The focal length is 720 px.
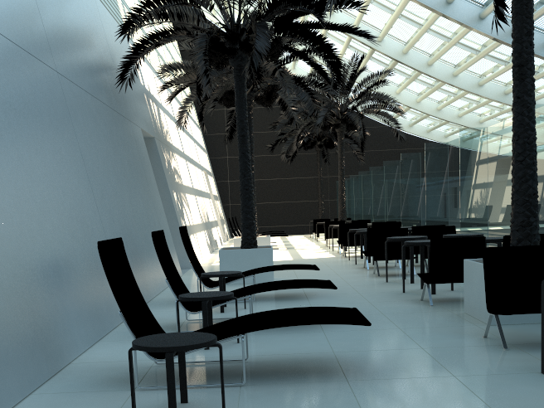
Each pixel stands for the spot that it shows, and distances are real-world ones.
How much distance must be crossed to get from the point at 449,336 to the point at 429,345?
52cm

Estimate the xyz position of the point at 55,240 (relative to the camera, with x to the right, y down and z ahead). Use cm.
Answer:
(-218, 37, 727)

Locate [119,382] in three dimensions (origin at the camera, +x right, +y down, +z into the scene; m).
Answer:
(-1.23, 1.43, 5.68)

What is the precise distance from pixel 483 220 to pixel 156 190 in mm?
6691

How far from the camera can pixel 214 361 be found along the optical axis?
6.29m

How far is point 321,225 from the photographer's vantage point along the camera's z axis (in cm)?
3129

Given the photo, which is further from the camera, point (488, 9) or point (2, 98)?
point (488, 9)

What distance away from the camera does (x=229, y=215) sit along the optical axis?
126 ft

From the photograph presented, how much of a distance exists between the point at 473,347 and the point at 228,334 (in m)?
2.42

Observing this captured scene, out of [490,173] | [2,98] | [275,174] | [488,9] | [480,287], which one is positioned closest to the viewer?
[2,98]

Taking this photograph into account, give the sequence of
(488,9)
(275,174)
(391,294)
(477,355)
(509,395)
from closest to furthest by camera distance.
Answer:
1. (509,395)
2. (477,355)
3. (391,294)
4. (488,9)
5. (275,174)

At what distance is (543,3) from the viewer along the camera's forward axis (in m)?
18.5

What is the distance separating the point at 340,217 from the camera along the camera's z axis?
27142 millimetres

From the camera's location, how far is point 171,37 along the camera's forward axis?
47.1ft

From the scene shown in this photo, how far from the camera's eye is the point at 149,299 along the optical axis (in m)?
11.2

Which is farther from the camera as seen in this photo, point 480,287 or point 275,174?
point 275,174

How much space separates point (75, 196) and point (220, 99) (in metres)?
11.5

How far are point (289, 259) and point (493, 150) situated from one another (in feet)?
25.0

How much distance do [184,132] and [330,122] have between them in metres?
5.37

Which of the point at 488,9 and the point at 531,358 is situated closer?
the point at 531,358

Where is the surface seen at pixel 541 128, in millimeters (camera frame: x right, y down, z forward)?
(3823, -1038, 10538)

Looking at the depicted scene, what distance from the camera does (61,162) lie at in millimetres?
8406

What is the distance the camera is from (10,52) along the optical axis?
7686 mm
